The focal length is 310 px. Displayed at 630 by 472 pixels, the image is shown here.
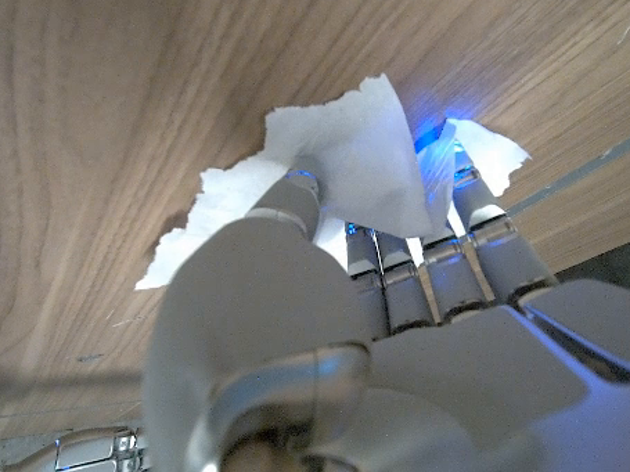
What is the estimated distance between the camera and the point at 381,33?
0.09 meters

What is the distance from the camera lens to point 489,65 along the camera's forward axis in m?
0.10

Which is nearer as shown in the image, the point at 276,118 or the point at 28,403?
the point at 276,118

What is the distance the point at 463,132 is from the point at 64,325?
232mm

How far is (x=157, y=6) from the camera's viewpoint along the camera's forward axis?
0.248 feet

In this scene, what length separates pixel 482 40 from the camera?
0.09 meters

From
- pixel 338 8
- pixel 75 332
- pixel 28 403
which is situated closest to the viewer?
pixel 338 8

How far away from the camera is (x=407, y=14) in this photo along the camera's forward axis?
84 mm

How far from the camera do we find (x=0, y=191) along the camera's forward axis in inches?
4.30

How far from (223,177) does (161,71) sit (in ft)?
0.13

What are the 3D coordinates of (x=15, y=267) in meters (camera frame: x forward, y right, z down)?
(0.141, -0.131, 0.013)

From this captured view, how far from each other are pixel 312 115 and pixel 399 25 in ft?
0.11

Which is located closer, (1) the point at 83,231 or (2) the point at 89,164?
(2) the point at 89,164

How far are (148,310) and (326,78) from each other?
0.17m

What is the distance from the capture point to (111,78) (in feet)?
0.28

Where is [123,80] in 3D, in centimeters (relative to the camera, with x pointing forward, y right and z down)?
(8.8, -5.2, -3.9)

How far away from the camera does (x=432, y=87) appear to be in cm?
10.2

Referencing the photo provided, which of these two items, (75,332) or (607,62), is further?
(75,332)

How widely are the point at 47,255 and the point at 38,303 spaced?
46 millimetres

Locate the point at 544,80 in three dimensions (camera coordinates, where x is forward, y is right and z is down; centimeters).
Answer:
(10.7, 8.1, -5.0)

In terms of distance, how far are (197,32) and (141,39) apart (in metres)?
0.01

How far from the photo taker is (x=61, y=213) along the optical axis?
121mm

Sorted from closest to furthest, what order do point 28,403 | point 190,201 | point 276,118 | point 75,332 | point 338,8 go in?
point 338,8, point 276,118, point 190,201, point 75,332, point 28,403
